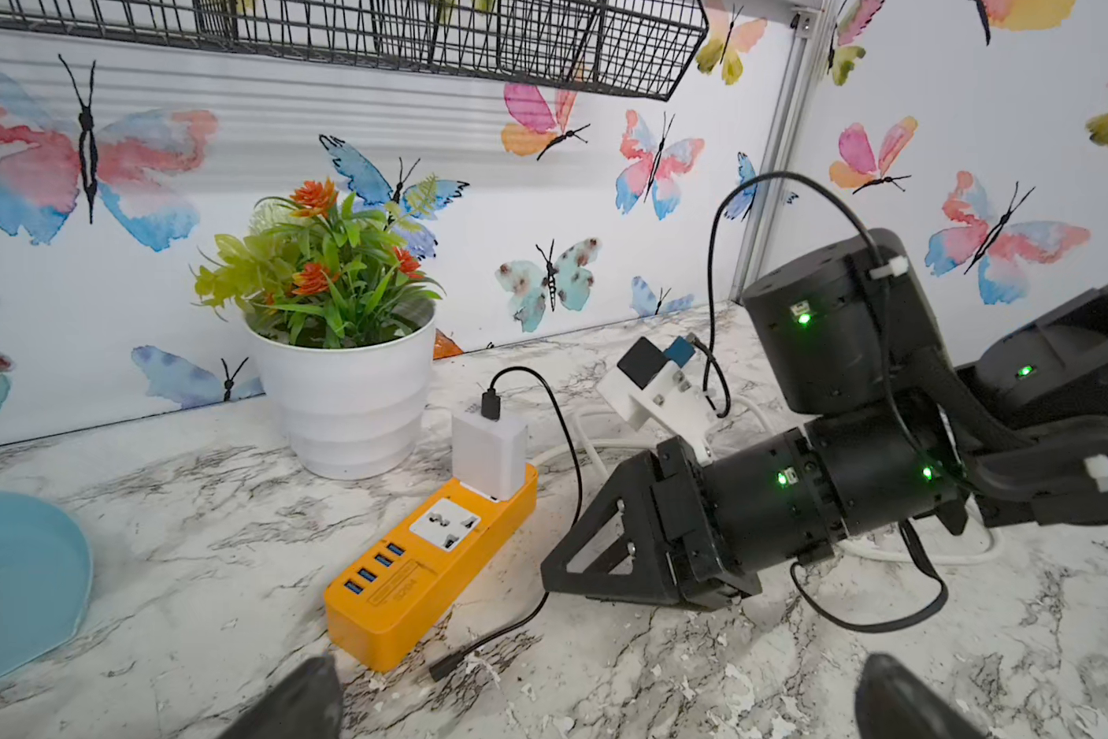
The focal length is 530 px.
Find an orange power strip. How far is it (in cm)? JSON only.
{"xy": [390, 594], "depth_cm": 29.2}
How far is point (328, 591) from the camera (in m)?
0.290
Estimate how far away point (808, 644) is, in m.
0.341
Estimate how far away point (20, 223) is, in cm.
36.9
